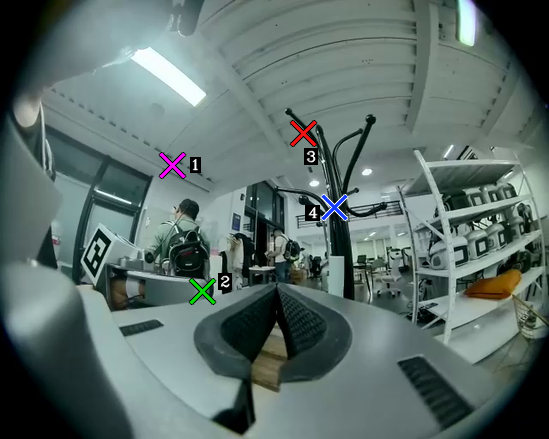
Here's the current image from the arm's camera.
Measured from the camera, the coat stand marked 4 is 0.33 m away.
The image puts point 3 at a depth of 1.62 m.
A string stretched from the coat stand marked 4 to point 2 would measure 0.33 m.
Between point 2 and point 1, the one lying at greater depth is point 1.
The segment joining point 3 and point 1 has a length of 2.34 m.
